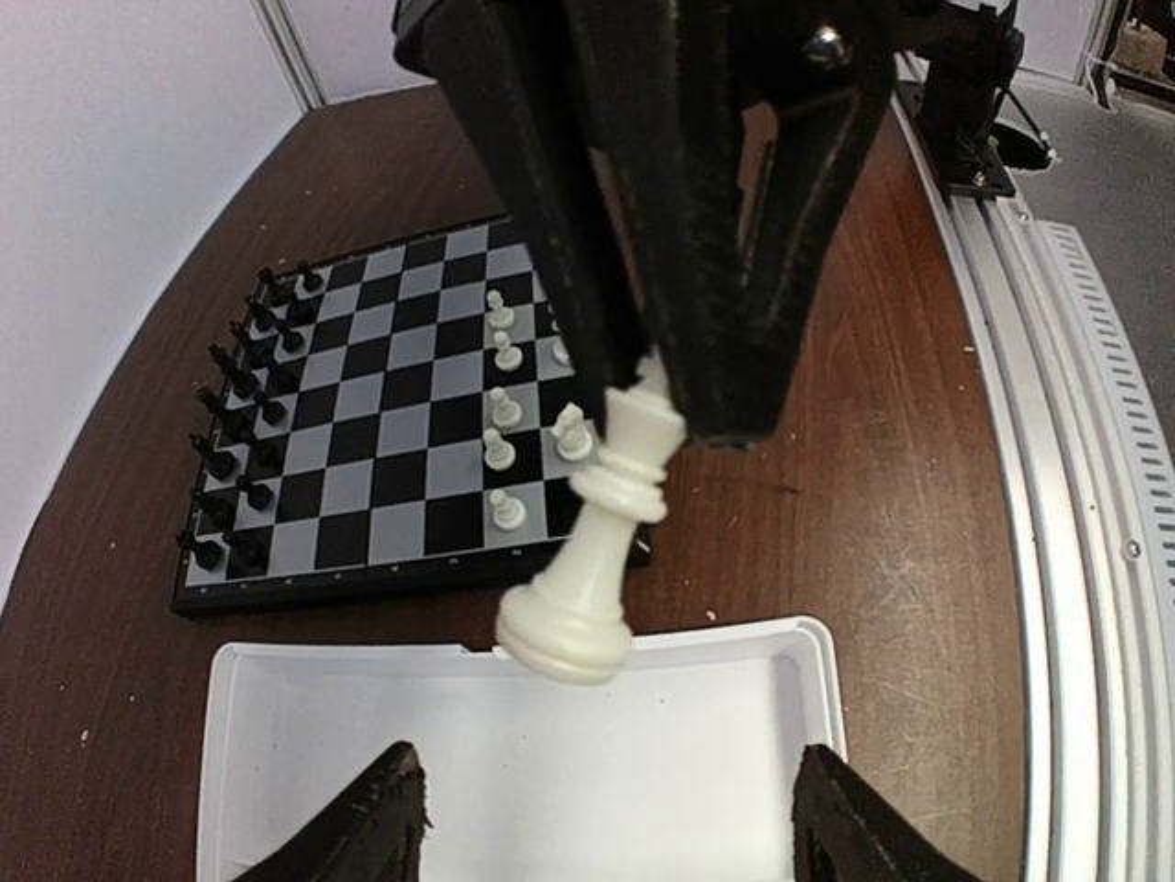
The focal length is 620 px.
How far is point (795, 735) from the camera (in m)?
0.238
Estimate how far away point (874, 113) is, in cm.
8.5
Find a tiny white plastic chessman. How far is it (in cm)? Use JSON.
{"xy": [560, 623], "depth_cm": 7.8}
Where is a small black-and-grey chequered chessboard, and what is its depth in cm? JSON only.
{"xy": [380, 486], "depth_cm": 31.8}
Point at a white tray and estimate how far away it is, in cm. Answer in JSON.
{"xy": [654, 776], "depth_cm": 23.8}
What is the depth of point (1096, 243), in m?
0.361
